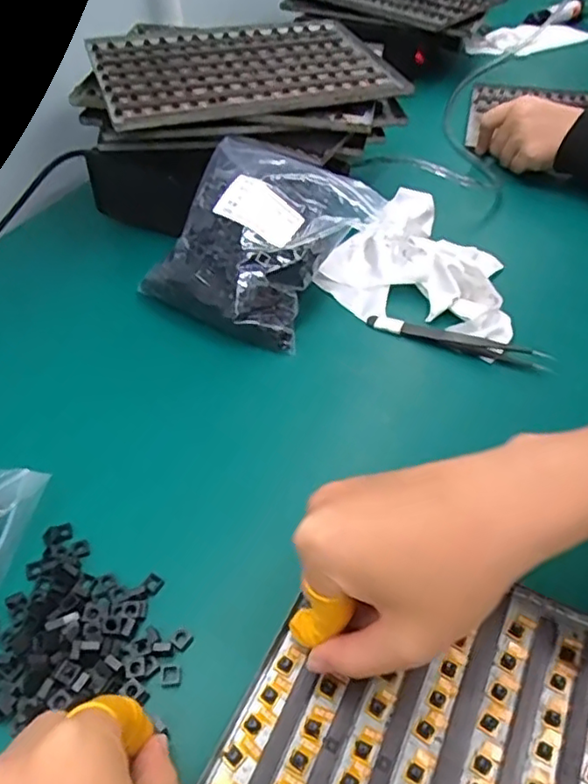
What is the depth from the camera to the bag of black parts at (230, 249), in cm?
47.1
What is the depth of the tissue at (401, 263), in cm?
50.3
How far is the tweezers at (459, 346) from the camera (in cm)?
43.8
